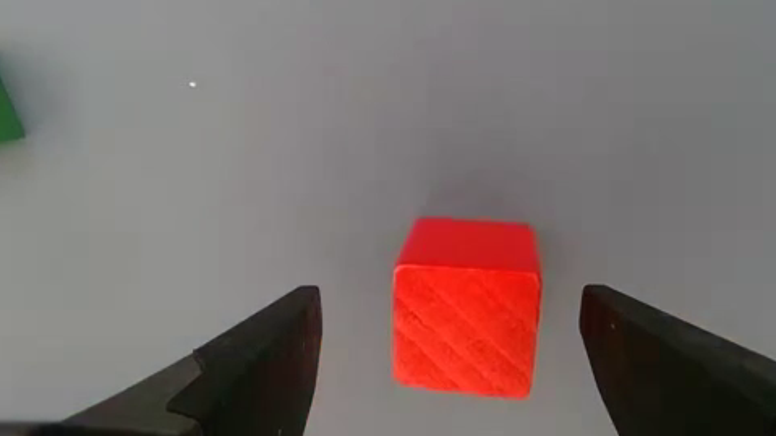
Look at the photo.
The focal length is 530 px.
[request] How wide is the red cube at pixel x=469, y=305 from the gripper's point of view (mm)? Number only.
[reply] 32
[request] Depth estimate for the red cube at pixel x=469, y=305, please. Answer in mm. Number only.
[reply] 114
